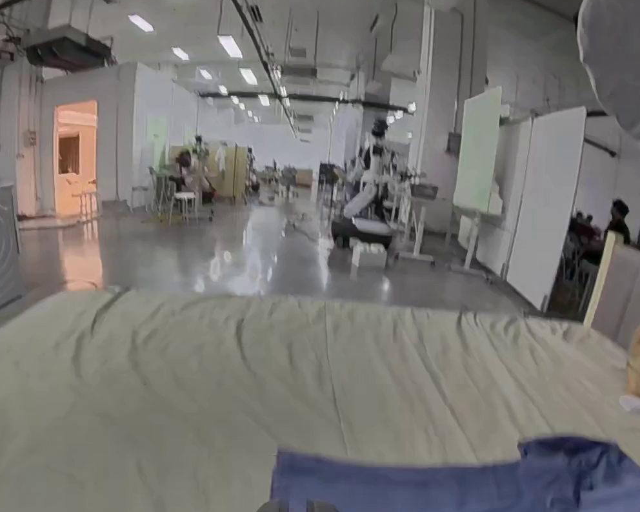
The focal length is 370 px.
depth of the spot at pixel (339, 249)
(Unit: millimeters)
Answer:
4255
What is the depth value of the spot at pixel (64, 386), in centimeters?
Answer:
54.6
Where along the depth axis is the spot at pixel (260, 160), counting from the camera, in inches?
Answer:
279.5
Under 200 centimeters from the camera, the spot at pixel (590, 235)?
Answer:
Nope.
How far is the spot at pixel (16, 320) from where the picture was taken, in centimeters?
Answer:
79.3
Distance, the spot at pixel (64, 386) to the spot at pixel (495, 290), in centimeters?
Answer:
364.1
